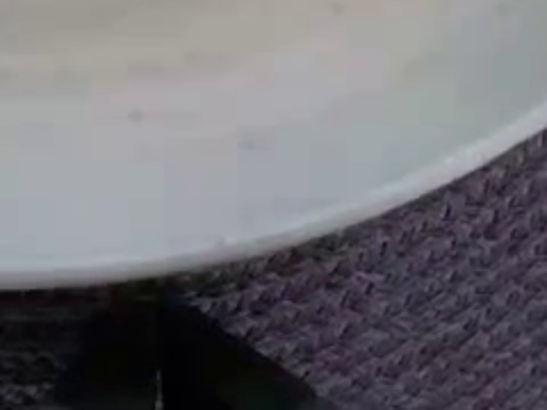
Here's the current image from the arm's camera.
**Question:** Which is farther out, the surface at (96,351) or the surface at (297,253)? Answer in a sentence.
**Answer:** The surface at (297,253) is further away.

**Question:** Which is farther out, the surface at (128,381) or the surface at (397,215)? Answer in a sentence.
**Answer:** The surface at (397,215) is further away.

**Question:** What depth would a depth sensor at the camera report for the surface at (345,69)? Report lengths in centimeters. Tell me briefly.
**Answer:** About 10.8 cm.

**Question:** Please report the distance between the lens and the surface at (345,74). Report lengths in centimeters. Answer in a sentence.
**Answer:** The depth is 10.8 cm.

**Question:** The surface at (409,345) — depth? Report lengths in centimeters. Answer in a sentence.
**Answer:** That's 12.4 cm.

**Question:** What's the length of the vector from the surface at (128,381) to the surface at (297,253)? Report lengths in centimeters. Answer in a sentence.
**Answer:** I get 4.1 cm.

